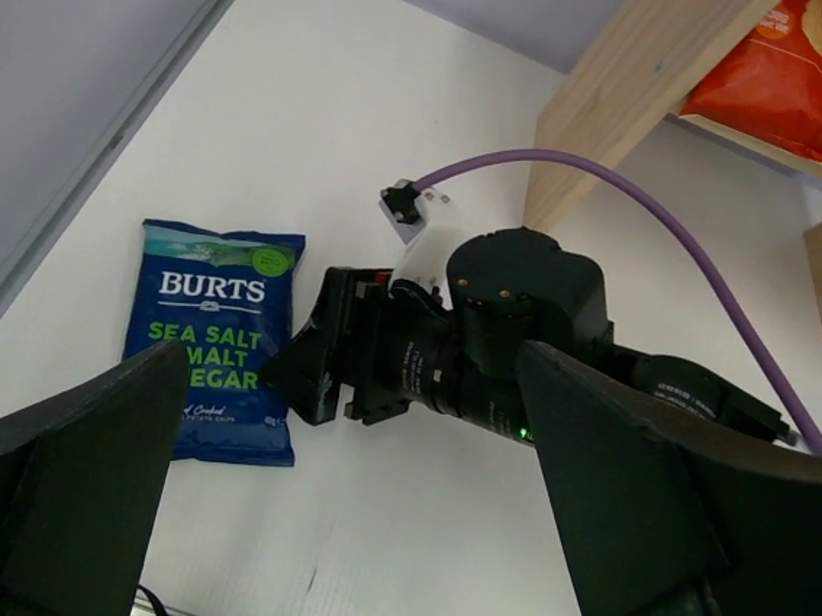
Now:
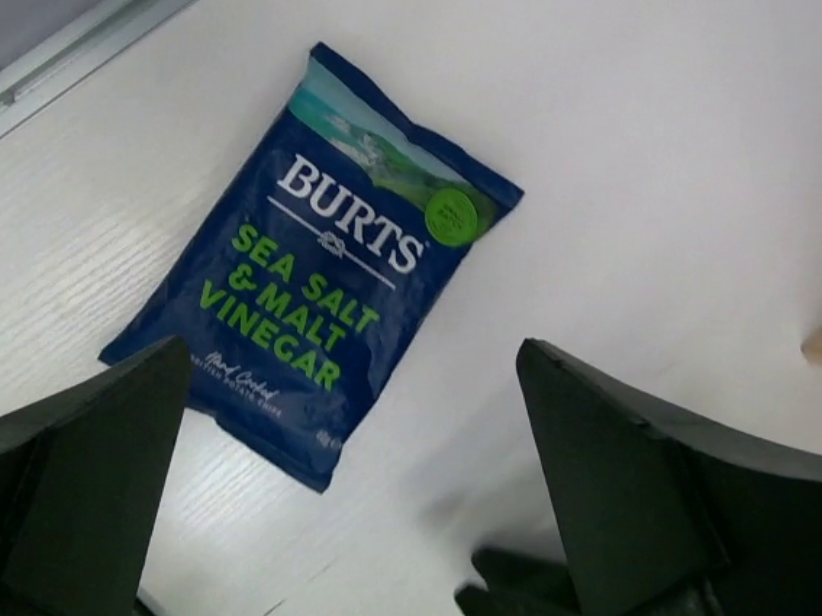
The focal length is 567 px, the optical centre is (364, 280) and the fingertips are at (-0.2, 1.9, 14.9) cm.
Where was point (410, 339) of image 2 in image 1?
[287, 334]
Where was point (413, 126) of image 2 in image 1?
[222, 234]
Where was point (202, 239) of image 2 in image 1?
[130, 343]
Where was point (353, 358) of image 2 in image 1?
[260, 363]
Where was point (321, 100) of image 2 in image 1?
[162, 239]
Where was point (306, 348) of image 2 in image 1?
[228, 371]
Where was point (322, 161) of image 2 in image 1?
[179, 268]
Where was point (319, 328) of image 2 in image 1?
[229, 356]
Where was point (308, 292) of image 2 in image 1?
[210, 339]
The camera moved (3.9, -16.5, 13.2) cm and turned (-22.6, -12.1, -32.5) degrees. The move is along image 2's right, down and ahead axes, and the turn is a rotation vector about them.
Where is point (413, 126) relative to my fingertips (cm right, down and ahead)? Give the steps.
Match in image 1: (222, 234)
Lens distortion: small
Corrected for the turn = (222, 234) rotated by (22.6, 12.1, 32.5) degrees = (448, -42)
Disparity in y = -42 − 126 = -168 px
Pixels from centre = -42 − 280 = -322 px
Depth = (focal length × move down − pixels from centre × move ahead) ÷ disparity = (567 × (-16.5) − (-322) × 13.2) ÷ (-168) = (-9355.5 − (-4250.4)) ÷ (-168) = -5105.1 ÷ (-168) = 30.4 cm
Right of the camera = (x − centre x) × depth ÷ focal length = (413 − 364) × 30.4 ÷ 567 = 2.6 cm
Down from the camera = (y − centre y) × depth ÷ focal length = (126 − 280) × 30.4 ÷ 567 = -8.3 cm
Offset = (right, down, depth) − fingertips = (2.6, -8.3, 30.4) − (-0.2, 1.9, 14.9) = (2.8, -10.2, 15.5) cm
Between the fingers? no
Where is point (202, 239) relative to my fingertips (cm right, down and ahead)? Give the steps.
Match in image 1: (130, 343)
Lens distortion: small
Corrected for the turn = (130, 343) rotated by (22.6, 12.1, 32.5) degrees = (310, 22)
Disparity in y = 22 − 239 = -217 px
Pixels from centre = 22 − 280 = -258 px
Depth = (focal length × move down − pixels from centre × move ahead) ÷ disparity = (567 × (-16.5) − (-258) × 13.2) ÷ (-217) = (-9355.5 − (-3405.6)) ÷ (-217) = -5949.9 ÷ (-217) = 27.4 cm
Right of the camera = (x − centre x) × depth ÷ focal length = (202 − 364) × 27.4 ÷ 567 = -7.8 cm
Down from the camera = (y − centre y) × depth ÷ focal length = (239 − 280) × 27.4 ÷ 567 = -2.0 cm
Offset = (right, down, depth) − fingertips = (-7.8, -2.0, 27.4) − (-0.2, 1.9, 14.9) = (-7.6, -3.9, 12.5) cm
Between the fingers? no
